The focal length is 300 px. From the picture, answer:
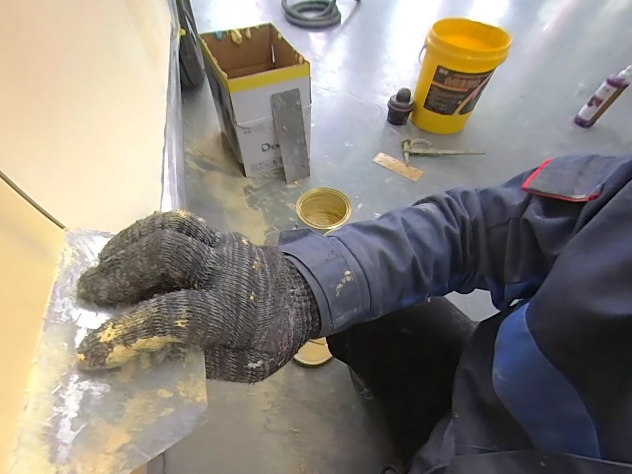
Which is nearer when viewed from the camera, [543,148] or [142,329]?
[142,329]

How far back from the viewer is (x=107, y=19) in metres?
0.361

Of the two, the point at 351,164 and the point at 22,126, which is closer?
the point at 22,126

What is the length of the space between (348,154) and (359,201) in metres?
0.255

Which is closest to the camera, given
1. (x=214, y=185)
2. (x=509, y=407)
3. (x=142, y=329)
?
(x=142, y=329)

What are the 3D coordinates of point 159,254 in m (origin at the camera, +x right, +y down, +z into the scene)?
(-0.084, 0.009, 0.158)

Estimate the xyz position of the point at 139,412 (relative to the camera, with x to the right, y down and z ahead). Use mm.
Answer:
(-85, 85, 143)

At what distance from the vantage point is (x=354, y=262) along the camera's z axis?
25.0 centimetres

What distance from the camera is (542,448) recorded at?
217mm

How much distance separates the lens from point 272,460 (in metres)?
0.643

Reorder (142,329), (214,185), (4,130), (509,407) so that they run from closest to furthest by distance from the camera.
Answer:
1. (142,329)
2. (509,407)
3. (4,130)
4. (214,185)

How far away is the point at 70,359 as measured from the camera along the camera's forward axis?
0.145 m

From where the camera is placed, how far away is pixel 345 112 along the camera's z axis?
140.8 centimetres

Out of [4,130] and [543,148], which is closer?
[4,130]

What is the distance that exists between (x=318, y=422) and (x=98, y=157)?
0.693m

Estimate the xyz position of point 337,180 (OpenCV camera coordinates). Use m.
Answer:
(0.083, -0.218, 1.135)

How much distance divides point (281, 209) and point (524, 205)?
85.2 centimetres

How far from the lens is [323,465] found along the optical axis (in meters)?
0.644

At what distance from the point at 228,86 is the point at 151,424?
0.909 metres

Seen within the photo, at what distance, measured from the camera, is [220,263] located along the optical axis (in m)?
0.179

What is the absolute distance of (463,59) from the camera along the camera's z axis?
105.2 cm

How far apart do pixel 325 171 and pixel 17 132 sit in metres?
0.863

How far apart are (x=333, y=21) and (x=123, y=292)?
2323 mm
